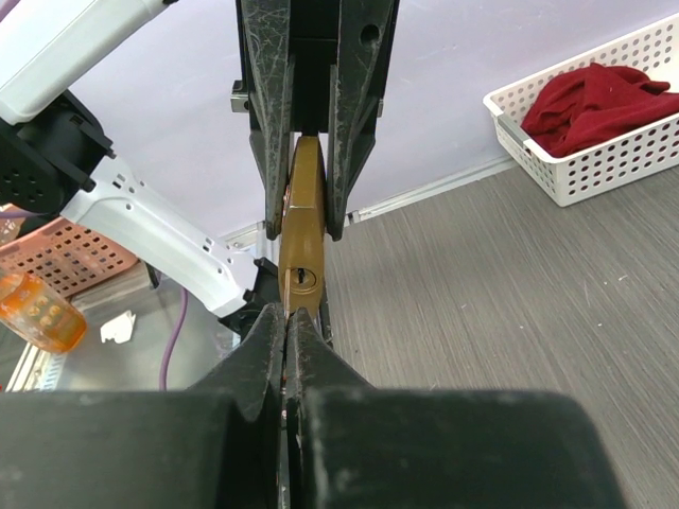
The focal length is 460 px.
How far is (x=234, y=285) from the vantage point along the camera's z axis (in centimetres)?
46.6

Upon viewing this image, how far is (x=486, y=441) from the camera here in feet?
0.108

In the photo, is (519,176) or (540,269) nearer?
(540,269)

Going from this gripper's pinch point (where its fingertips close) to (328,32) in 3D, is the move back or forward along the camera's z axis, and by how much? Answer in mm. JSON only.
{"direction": "forward", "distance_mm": 49}

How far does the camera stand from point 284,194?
0.187m

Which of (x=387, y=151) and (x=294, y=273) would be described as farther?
(x=387, y=151)

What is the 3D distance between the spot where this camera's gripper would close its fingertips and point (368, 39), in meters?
0.115

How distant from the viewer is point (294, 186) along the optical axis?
0.164 metres

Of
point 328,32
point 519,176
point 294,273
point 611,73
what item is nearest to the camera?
point 294,273

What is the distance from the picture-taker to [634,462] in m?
0.403

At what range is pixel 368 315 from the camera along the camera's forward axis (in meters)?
0.608

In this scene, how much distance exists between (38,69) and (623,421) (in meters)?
0.552

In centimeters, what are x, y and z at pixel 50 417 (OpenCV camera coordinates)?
(-2.1, 1.2, 3.1)

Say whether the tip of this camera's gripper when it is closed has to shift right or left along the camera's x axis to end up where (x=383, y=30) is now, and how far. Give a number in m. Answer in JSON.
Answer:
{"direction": "right", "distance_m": 0.035}

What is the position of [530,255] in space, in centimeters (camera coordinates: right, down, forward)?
(23.3, 0.1, 58.8)

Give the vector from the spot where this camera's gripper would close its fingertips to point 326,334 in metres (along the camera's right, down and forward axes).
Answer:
(-0.001, 0.086, 0.459)

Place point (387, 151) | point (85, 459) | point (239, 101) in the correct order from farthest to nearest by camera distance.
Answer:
point (387, 151), point (239, 101), point (85, 459)

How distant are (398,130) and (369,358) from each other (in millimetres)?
383

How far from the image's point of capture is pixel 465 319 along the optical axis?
1.818 ft

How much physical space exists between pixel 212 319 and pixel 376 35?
58.8 centimetres

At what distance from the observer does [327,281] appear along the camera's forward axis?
0.679 m

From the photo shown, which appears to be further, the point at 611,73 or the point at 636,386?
the point at 611,73

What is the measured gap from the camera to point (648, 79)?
61.5cm

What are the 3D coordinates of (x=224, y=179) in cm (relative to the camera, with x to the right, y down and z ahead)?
(-19.7, -12.7, 77.0)

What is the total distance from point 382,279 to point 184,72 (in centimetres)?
40.9

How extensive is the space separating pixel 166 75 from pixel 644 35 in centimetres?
68.7

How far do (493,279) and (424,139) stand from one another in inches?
11.58
